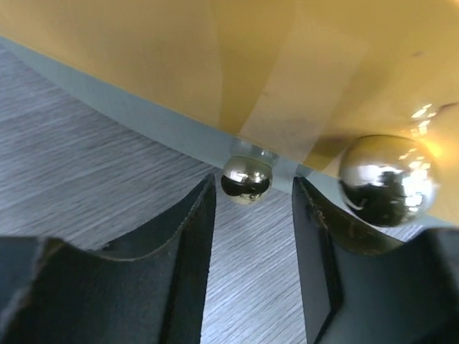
closest to cam between the small chrome knob at [245, 178] and the larger chrome ball at [387, 179]? larger chrome ball
I'm about to grab the larger chrome ball at [387, 179]. How wide is it? Use cm. Just the number. 2.1
Estimate how far the larger chrome ball at [387, 179] lies from the small chrome knob at [245, 178] in the physical scene. Use cm. Just the number. 7.0
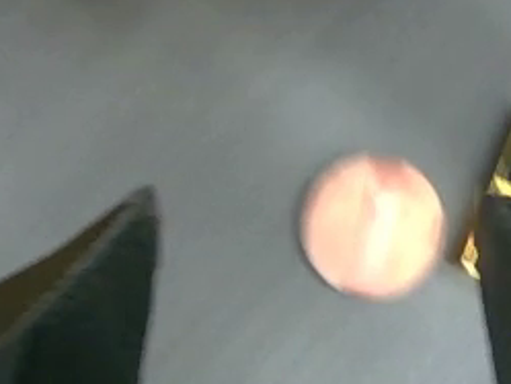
I'm about to grab the compact at [372, 224]. How wide is it? Use cm. Just the number. 6.2
